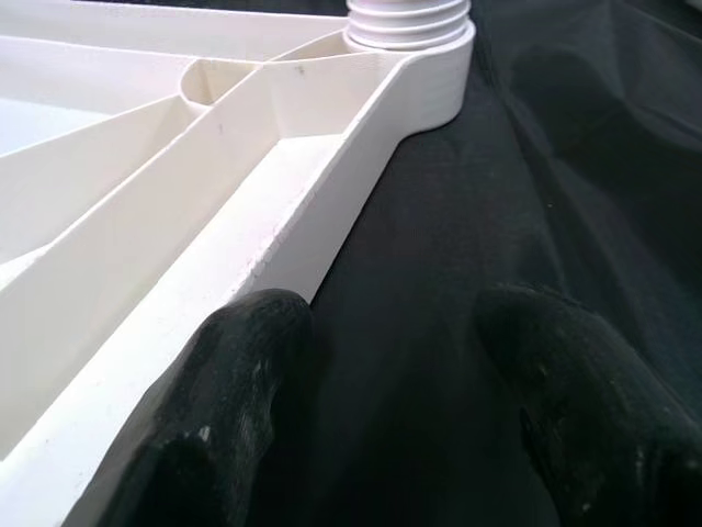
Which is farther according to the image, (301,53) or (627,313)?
(301,53)

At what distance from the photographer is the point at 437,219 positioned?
0.159 metres

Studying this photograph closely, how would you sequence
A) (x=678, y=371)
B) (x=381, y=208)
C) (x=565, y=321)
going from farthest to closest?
(x=381, y=208)
(x=678, y=371)
(x=565, y=321)

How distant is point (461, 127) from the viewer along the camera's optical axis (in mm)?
206

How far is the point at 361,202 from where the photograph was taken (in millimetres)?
160

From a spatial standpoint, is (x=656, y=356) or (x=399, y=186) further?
(x=399, y=186)

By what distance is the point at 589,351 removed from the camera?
0.218 feet

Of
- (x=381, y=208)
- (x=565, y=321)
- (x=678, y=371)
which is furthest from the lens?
(x=381, y=208)

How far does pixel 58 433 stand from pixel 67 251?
47mm

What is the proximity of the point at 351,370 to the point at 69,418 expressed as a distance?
0.075 metres

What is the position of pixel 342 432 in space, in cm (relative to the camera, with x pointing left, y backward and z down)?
(0.2, -10.3, 4.1)

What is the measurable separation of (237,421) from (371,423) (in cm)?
5.0

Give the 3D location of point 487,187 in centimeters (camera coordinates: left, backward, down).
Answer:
(-5.3, -17.1, -2.7)

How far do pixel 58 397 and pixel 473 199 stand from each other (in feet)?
0.480

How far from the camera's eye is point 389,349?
12.0 centimetres

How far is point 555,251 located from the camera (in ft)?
0.469

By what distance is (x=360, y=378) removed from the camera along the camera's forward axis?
114mm

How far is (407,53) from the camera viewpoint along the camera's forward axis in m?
0.171

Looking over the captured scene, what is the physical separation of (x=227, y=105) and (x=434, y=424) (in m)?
0.133

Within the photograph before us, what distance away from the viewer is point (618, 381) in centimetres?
6.1

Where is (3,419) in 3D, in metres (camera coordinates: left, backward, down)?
(0.086, -0.109, 0.040)

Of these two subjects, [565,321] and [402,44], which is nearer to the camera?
[565,321]

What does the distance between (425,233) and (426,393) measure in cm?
6.2
